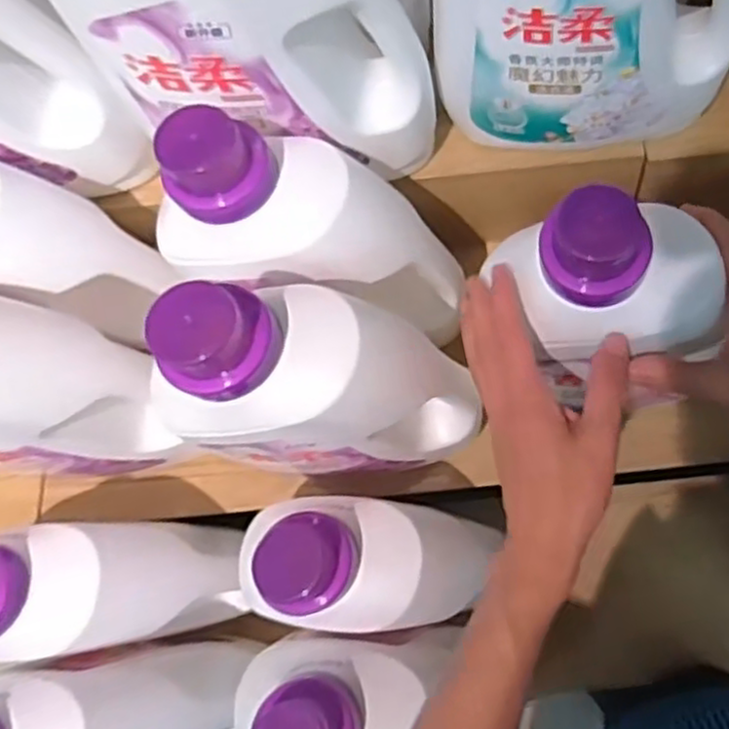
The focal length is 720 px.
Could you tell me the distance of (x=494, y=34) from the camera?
0.455 meters

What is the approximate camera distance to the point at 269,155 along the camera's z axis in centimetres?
48.0

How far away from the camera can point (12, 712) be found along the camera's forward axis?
58.6cm

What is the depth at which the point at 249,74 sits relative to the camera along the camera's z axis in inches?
18.61

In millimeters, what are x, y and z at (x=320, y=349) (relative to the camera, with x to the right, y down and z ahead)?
(-21, -13, 460)

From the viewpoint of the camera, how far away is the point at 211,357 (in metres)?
0.432

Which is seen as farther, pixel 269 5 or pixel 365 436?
pixel 365 436

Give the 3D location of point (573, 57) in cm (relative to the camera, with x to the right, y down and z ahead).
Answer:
(14.4, -21.3, 45.5)

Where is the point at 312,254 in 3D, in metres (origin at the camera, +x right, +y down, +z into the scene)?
(-0.029, -0.078, 0.501)

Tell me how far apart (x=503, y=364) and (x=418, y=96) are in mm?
222

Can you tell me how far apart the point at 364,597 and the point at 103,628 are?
19.5cm

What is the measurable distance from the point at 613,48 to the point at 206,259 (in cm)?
32.5

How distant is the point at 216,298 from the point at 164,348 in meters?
0.038

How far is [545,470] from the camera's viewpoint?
1.357ft

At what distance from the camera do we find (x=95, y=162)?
2.065 ft

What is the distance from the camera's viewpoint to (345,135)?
1.739 ft

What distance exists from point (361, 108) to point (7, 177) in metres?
0.247

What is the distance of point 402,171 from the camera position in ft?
1.970

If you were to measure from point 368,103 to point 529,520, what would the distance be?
1.037 feet
